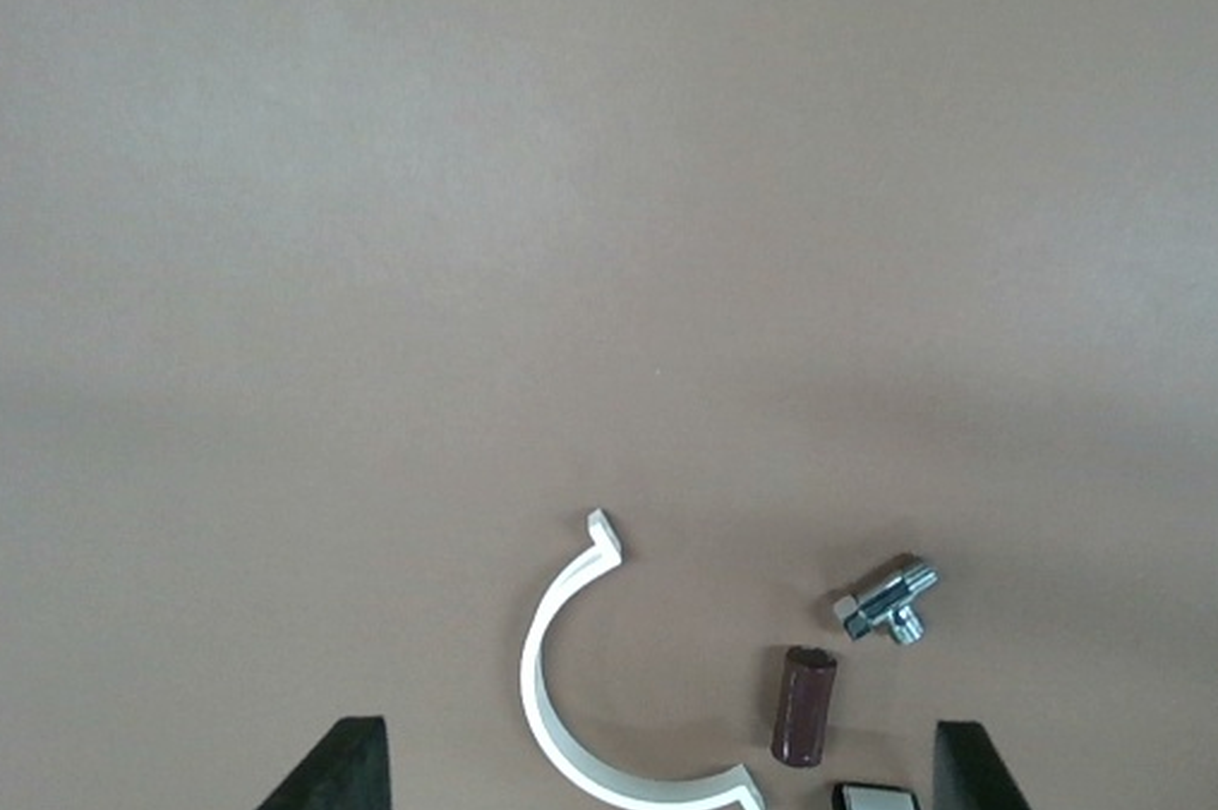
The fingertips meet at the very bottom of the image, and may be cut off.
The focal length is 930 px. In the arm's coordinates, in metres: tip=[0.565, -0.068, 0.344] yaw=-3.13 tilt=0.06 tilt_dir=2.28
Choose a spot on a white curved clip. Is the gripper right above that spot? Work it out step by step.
White curved clip: pixel (655, 796)
Going straight down, the gripper lands at: (675, 449)
Error right in the image: about -0.016 m
Error up in the image: about -0.200 m
Image right, in the arm's axes = (cos(yaw), sin(yaw)) = (cos(-3.13), sin(-3.13)) = (-1.000, -0.012)
Image up, in the arm's axes = (-sin(yaw), cos(yaw)) = (0.012, -1.000)
Move = error right * image right + error up * image up = -0.016 * (-1.000, -0.012) + (-0.200) * (0.012, -1.000) = (0.014, 0.200) m
New position = tip + move = (0.565, -0.068) + (0.014, 0.200) = (0.579, 0.132) m
Distance to move = sqrt(0.014^2 + 0.200^2) = 0.200 m
Lined up (within 0.02 m)? 0.200 >= 0.02, so no
